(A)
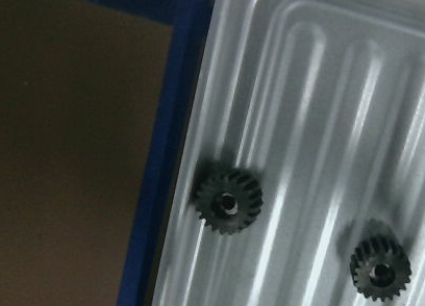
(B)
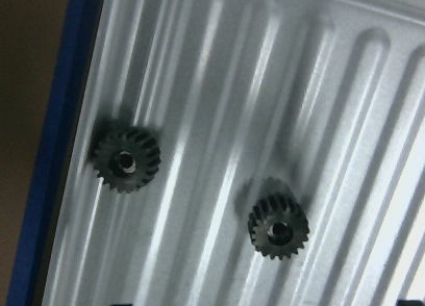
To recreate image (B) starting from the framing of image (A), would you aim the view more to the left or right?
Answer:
right
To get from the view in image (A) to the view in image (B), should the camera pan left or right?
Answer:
right
